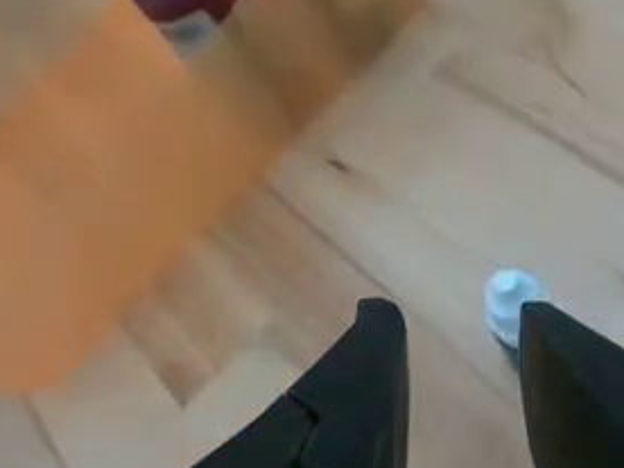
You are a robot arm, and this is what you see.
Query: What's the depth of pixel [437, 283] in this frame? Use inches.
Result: Approx. 10 inches.
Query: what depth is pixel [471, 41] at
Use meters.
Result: Approx. 0.29 meters.
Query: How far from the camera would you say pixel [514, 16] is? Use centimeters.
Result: Approx. 28 centimeters.
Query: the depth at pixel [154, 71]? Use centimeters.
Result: Approx. 36 centimeters.
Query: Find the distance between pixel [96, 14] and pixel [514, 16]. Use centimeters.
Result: Approx. 23 centimeters.
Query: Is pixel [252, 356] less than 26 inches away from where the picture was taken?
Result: Yes.
